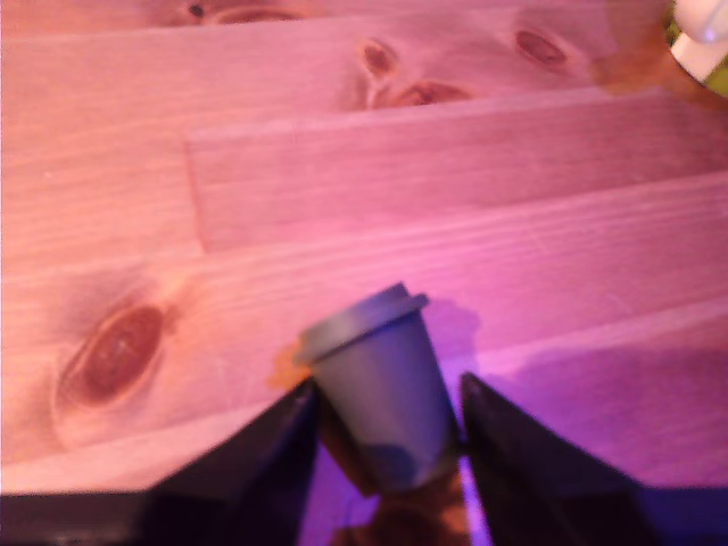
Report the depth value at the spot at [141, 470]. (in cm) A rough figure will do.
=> 12 centimeters or so.
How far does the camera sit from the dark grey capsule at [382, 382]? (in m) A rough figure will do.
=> The depth is 0.11 meters.
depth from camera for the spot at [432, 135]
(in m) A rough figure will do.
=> Around 0.18 meters.
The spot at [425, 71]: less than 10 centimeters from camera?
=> no
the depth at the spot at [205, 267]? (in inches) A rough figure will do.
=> Maybe 6 inches.
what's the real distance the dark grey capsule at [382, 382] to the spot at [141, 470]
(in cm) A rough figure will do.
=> My estimate is 6 centimeters.
